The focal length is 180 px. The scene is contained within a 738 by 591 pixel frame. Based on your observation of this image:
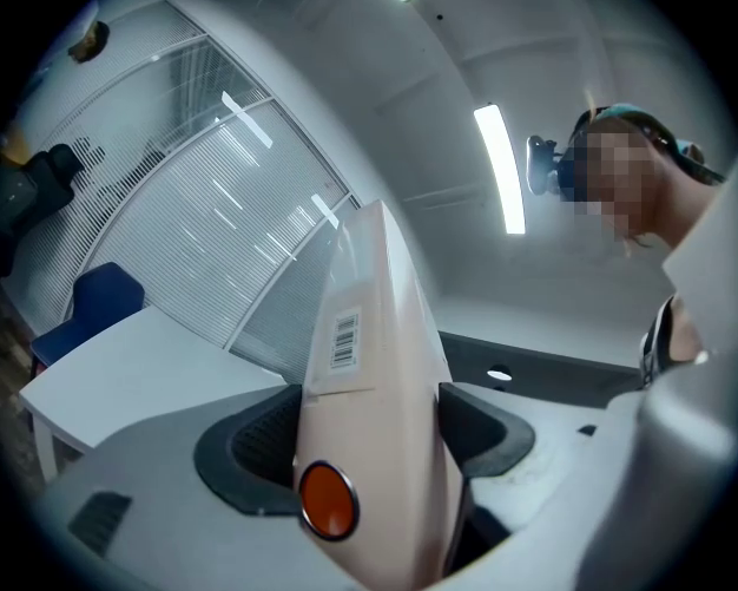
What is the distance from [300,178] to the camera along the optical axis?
115.0 cm

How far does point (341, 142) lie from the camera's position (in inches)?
50.80

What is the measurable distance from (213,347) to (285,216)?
98.7cm

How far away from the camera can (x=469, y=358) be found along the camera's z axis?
3.155 m

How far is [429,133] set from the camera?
61.31 inches

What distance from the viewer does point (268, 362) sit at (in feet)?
3.785

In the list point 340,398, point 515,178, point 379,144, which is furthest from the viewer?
point 379,144

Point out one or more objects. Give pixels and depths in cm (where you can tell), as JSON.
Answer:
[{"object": "orange round sticker", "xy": [328, 499]}, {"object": "barcode sticker", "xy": [346, 339], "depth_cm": 10.6}]

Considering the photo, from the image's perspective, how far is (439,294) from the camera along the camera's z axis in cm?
277.3

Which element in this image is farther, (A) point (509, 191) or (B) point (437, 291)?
(B) point (437, 291)

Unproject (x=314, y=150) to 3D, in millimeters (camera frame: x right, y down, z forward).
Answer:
(-445, -1178, 1164)

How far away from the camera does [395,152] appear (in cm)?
176.6

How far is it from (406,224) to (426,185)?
0.723 meters

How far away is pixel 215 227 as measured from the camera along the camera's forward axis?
830 millimetres

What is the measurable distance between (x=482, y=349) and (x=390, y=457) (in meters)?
3.634

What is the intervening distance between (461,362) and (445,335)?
1.416 meters

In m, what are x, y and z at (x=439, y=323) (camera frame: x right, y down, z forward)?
(1.035, 0.420, 2.500)

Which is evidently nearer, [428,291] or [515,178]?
[515,178]
